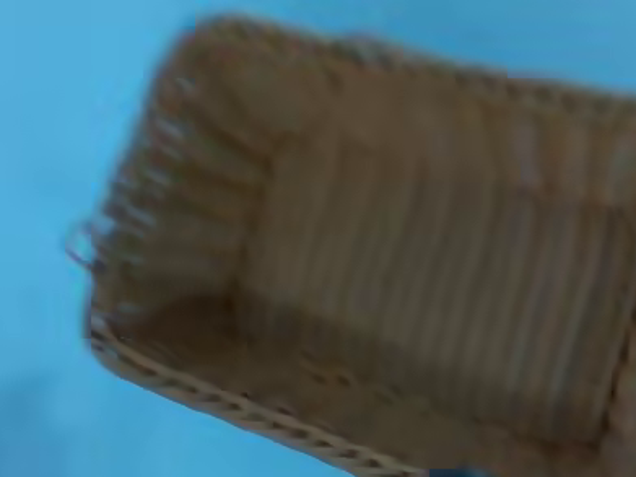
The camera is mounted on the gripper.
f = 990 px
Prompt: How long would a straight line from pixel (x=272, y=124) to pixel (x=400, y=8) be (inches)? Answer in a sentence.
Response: The distance of pixel (x=272, y=124) from pixel (x=400, y=8) is about 4.3 inches.

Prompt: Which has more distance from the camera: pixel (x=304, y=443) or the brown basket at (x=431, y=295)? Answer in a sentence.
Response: Between the brown basket at (x=431, y=295) and pixel (x=304, y=443), the one lying at greater depth is the brown basket at (x=431, y=295).

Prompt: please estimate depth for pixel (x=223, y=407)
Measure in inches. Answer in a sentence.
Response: Pixel (x=223, y=407) has a depth from the camera of 19.0 inches.

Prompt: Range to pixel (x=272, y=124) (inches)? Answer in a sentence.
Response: Measured from the camera, pixel (x=272, y=124) is 24.0 inches away.

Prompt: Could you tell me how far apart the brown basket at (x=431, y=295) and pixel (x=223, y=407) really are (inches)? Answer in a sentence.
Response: A straight line from the brown basket at (x=431, y=295) to pixel (x=223, y=407) would be 6.4 inches long.

